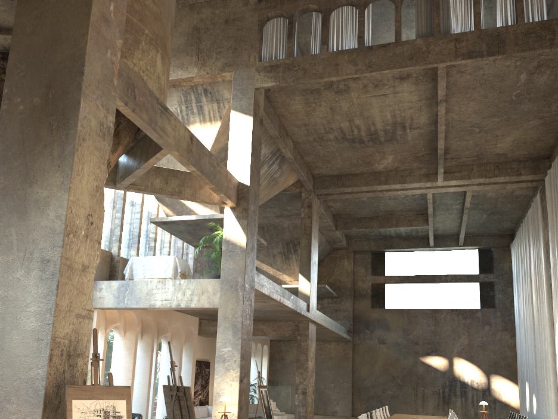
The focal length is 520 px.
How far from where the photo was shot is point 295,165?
59.3 feet

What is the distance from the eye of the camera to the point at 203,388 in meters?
19.8

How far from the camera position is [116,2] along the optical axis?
6.69 meters

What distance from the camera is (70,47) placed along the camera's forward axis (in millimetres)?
6113

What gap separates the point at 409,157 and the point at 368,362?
12672mm

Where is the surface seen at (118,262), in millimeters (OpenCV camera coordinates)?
(-4617, 1512, 14933)

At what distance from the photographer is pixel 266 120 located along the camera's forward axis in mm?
15179

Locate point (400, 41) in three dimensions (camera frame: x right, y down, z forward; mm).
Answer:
(2811, -3851, 12797)

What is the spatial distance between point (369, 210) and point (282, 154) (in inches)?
281

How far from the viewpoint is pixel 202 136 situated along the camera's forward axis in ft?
49.3

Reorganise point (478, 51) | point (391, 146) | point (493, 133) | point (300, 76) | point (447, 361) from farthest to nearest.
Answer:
point (447, 361), point (391, 146), point (493, 133), point (300, 76), point (478, 51)

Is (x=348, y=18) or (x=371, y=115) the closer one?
(x=348, y=18)

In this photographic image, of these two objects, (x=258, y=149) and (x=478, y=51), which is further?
(x=258, y=149)

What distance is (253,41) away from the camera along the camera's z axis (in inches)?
552

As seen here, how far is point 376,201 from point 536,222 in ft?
20.6

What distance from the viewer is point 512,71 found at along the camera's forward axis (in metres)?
13.5

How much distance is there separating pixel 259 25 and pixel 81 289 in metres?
10.3

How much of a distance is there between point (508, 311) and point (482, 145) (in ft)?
38.6

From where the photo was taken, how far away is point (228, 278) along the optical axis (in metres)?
12.1

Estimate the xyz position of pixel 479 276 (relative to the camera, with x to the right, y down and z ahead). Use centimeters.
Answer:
(1015, 340, 2650)

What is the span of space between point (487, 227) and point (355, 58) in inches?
621

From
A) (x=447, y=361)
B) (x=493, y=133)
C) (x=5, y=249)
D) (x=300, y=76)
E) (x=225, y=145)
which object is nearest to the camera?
(x=5, y=249)

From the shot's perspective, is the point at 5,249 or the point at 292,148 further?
the point at 292,148
